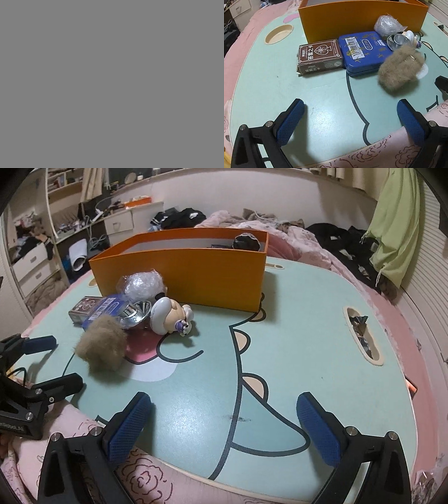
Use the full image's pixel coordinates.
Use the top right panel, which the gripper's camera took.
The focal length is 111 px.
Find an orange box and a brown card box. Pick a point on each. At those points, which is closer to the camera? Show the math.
Orange box: pixel (363, 15), depth ≈ 15.0 cm
Brown card box: pixel (319, 56), depth ≈ 13.0 cm
Comparison: 13.0 < 15.0
Closer to the camera: brown card box
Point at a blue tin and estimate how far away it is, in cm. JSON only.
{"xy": [363, 54], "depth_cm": 13.1}
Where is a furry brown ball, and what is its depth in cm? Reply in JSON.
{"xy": [401, 70], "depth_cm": 10.0}
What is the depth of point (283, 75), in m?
0.135
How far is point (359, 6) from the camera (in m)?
0.139
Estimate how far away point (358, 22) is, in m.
0.160
